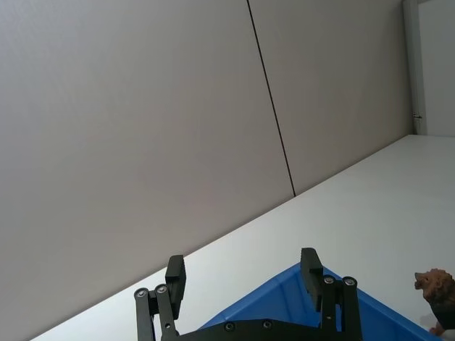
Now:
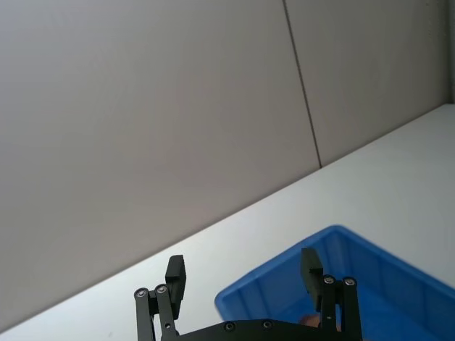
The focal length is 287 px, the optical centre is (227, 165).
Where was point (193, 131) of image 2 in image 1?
[165, 160]
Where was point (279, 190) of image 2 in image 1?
[253, 219]
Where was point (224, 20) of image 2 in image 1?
[198, 52]
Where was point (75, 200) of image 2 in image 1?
[36, 233]
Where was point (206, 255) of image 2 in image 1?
hidden
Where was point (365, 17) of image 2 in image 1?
[333, 53]
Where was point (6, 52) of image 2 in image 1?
out of view
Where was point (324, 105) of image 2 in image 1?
[297, 135]
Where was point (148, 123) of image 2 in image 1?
[118, 152]
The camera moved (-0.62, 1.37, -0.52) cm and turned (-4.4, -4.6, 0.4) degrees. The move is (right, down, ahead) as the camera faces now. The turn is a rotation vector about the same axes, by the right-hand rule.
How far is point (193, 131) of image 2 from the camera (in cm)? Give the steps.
In image 1: (165, 160)
Lens distortion: small
Without the rotation = (165, 160) rotated by (4.4, 4.6, -0.4) degrees = (188, 138)
Disparity in y = 138 - 131 = 7 px, too small to triangulate
Estimated depth ~ 52.0 cm
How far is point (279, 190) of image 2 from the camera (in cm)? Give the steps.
In image 1: (253, 219)
Lens distortion: small
Without the rotation = (253, 219) rotated by (4.4, 4.6, -0.4) degrees = (276, 197)
Disparity in y = 197 - 190 = 7 px, too small to triangulate
Estimated depth ~ 62.2 cm
